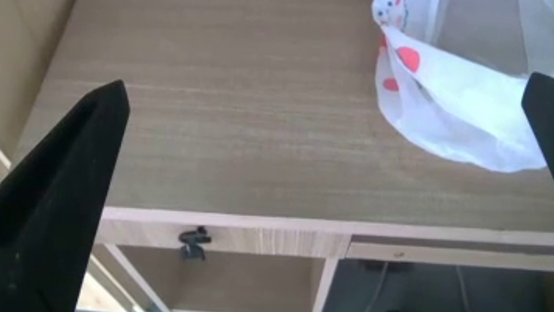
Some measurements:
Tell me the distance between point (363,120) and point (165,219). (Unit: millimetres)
~202 millimetres
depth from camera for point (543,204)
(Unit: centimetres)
~45.0 centimetres
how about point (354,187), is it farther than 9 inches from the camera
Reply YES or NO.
YES
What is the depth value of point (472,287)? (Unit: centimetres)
~110.6 centimetres
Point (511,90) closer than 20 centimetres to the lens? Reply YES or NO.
NO
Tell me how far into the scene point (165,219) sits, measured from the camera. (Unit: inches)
~17.9 inches
